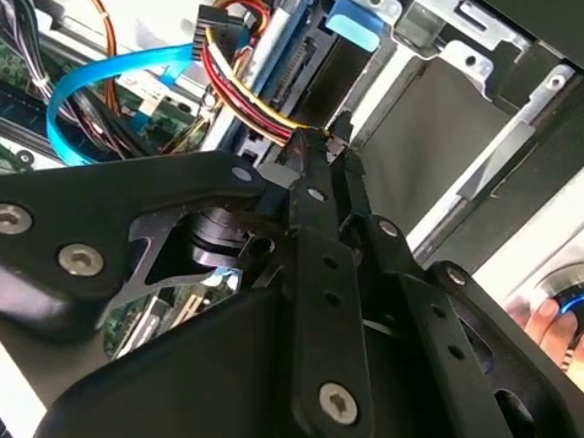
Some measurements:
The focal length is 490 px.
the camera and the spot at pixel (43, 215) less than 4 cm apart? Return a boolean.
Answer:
false
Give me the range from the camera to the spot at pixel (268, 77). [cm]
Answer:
approx. 16.5 cm
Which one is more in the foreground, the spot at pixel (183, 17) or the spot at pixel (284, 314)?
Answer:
the spot at pixel (284, 314)
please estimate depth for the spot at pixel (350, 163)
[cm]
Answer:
approx. 14.9 cm
